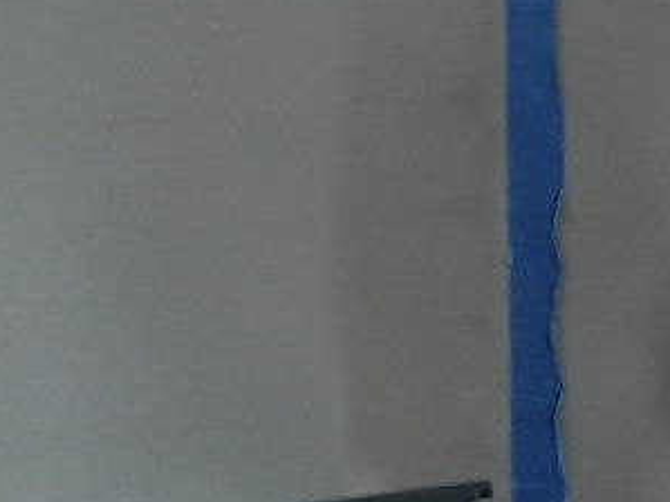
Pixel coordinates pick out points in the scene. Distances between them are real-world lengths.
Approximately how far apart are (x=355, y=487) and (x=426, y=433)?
16 millimetres

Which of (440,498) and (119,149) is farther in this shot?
(119,149)

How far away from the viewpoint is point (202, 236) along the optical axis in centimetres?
18.7

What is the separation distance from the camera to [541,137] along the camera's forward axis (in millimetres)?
180

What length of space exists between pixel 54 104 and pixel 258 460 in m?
0.075

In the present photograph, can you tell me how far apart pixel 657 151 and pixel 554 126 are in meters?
0.018

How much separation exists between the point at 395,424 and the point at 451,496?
0.078ft

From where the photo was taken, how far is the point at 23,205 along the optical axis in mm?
191

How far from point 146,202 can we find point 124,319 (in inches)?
0.86

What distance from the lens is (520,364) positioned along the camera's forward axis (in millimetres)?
183

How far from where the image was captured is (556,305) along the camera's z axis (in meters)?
0.182

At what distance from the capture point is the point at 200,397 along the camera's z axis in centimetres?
18.9

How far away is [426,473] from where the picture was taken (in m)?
0.186

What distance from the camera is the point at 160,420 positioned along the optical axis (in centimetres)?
19.0

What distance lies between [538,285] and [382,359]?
0.030 meters

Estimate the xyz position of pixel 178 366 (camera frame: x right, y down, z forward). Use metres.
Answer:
(-0.029, 0.021, 0.189)

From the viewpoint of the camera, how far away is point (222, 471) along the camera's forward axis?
0.190 metres

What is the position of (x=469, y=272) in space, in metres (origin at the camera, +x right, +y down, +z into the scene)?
(0.024, 0.004, 0.183)

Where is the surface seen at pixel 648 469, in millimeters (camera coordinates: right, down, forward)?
(54, 38, 182)

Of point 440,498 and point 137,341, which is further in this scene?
point 137,341

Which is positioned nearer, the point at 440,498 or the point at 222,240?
the point at 440,498
